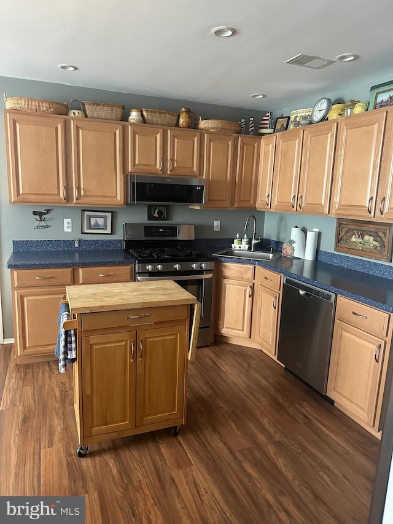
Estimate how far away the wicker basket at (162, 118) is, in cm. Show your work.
Opposite edges: (142, 115), (177, 120)
True span ≈ 35.7 cm
Apparent span = √((177 − 142)² + (120 − 115)²) = 35 px
Focal length ≈ 370 px
Depth = focal length × true span / apparent span = 370 × 35.7 / 35 = 377.4 cm
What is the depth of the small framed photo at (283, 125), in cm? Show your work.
Opposite edges: (281, 116), (281, 131)
True span ≈ 15.9 cm
Apparent span = 131 − 116 = 15 px
Depth = focal length × true span / apparent span = 370 × 15.9 / 15 = 392.2 cm
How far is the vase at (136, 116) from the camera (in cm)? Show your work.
Opposite edges: (127, 119), (143, 120)
True span ≈ 15.5 cm
Apparent span = √((143 − 127)² + (120 − 119)²) = 16 px
Depth = focal length × true span / apparent span = 370 × 15.5 / 16 = 358.4 cm
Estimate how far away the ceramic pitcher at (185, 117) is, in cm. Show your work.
Opposite edges: (186, 107), (186, 128)
True span ≈ 20.9 cm
Apparent span = 128 − 107 = 21 px
Depth = focal length × true span / apparent span = 370 × 20.9 / 21 = 368.2 cm
